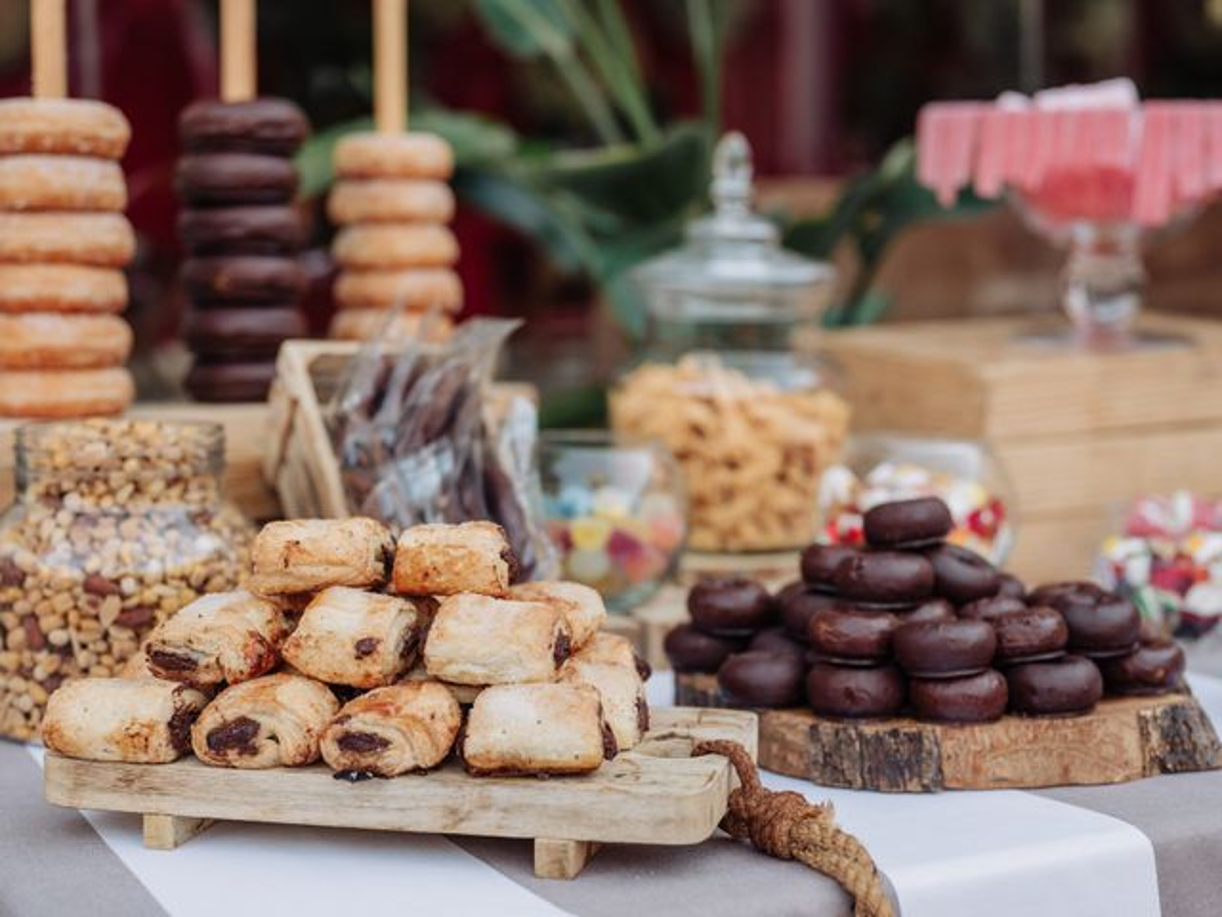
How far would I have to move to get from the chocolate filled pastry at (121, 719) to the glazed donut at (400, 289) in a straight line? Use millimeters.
551 mm
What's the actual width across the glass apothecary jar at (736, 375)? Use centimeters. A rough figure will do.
15 cm
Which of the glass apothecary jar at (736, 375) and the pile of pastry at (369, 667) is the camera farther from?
the glass apothecary jar
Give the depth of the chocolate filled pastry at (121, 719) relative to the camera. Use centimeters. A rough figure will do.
129 cm
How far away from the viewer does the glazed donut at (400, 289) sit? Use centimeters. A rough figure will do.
179 cm
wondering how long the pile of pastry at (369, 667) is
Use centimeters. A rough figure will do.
27 cm
